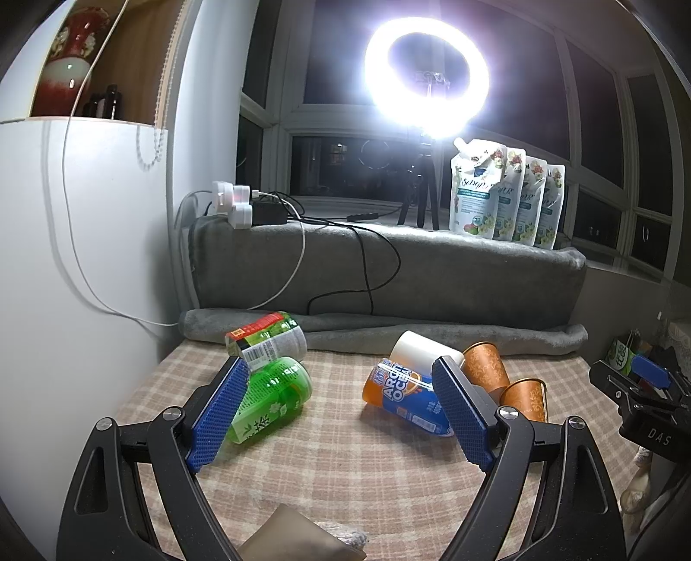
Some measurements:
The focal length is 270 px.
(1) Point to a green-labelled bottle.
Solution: x=268, y=340
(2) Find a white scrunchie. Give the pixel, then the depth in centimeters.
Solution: not found
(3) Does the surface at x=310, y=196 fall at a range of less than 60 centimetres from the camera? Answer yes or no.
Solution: no
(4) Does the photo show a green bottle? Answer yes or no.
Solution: yes
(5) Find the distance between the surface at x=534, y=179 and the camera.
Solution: 47.3 centimetres
